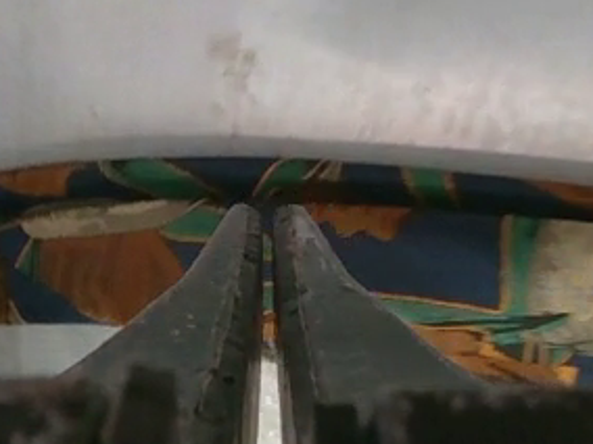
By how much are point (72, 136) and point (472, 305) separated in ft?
0.314

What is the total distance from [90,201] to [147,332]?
11.1 cm

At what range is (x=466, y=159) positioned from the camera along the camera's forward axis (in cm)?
17.1

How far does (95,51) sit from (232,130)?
3.4 cm

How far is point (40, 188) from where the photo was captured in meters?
0.203

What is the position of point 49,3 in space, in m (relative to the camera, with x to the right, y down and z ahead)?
(-0.052, -0.046, 0.182)

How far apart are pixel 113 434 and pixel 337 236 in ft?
0.454

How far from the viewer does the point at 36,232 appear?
20.2cm

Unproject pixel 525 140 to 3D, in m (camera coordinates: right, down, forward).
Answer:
(0.041, -0.015, 0.164)

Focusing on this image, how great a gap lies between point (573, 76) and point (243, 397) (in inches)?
4.03

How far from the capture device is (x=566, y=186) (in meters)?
0.165

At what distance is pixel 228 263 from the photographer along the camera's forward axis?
0.113 meters

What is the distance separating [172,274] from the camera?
191mm

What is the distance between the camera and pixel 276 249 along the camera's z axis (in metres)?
0.121

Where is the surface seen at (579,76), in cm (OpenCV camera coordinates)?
(4.8, -2.5, 15.4)

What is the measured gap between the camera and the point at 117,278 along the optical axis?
0.644ft

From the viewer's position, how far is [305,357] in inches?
3.38
